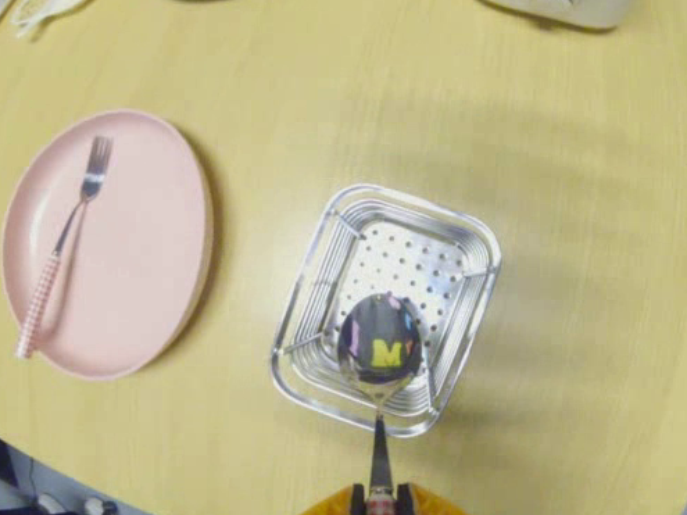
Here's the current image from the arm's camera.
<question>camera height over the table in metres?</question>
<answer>roughly 0.276 m</answer>
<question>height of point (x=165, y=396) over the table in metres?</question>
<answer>roughly 0.000 m</answer>
